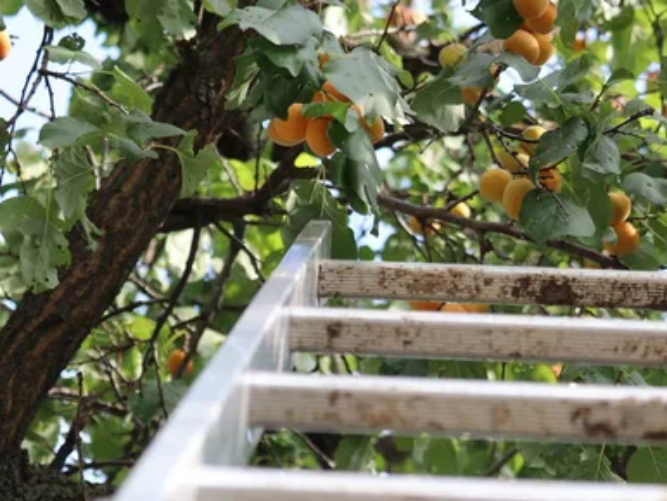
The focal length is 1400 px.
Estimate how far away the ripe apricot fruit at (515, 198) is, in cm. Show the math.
Endpoints: (528, 178), (507, 215)
Physical size ≈ 8.0 cm
Size in pixels = √((528 - 507)² + (215 - 178)²) = 43 px
Depth = focal length · physical size / size in pixels = 1400 · 8.0 / 43 = 260.5 cm
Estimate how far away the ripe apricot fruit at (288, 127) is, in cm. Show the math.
Endpoints: (292, 103), (292, 146)
Physical size ≈ 7.0 cm
Size in pixels = 146 - 103 = 43 px
Depth = focal length · physical size / size in pixels = 1400 · 7.0 / 43 = 227.9 cm
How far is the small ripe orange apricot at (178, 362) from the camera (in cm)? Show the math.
Endpoints: (179, 348), (179, 377)
Physical size ≈ 7.2 cm
Size in pixels = 377 - 348 = 29 px
Depth = focal length · physical size / size in pixels = 1400 · 7.2 / 29 = 347.6 cm
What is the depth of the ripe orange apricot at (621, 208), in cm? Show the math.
Endpoints: (618, 190), (620, 223)
Physical size ≈ 6.4 cm
Size in pixels = √((620 - 618)² + (223 - 190)²) = 33 px
Depth = focal length · physical size / size in pixels = 1400 · 6.4 / 33 = 271.5 cm
